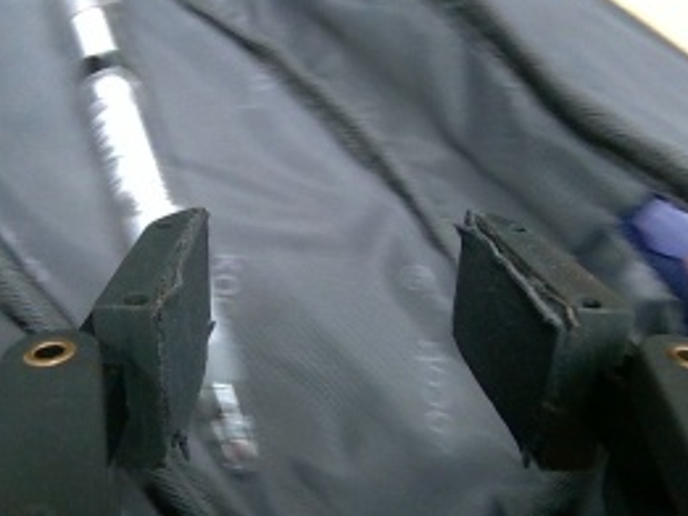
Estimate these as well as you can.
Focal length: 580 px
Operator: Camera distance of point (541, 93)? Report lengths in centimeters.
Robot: 13.3 cm
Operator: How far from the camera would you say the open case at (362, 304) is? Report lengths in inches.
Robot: 5.3 in
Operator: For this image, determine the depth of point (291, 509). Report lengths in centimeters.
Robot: 11.7 cm
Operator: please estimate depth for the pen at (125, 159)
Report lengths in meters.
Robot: 0.130 m
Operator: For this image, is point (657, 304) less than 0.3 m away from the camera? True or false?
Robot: true
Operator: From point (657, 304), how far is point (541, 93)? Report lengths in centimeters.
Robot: 5.2 cm
